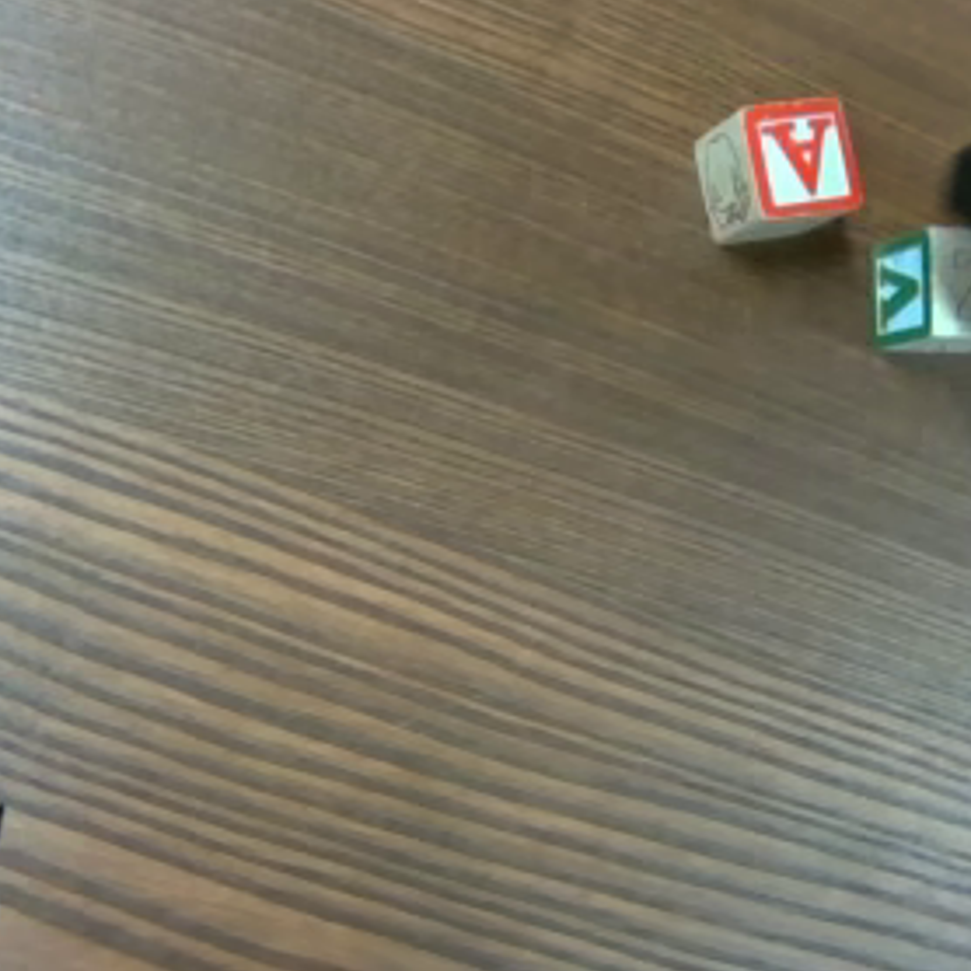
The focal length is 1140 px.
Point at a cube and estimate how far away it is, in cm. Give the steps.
Position in the image: (777, 158)
Endpoints: (704, 186), (851, 153)
Span in pixels = sqrt((851 - 704)**2 + (186 - 153)**2) = 151 px
Actual span ~ 3.8 cm
Distance = focal length * actual span / span in pixels = 1140 * 3.8 / 151 = 28.7 cm
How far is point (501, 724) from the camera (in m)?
0.285
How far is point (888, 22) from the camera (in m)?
0.332
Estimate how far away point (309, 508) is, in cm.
27.8
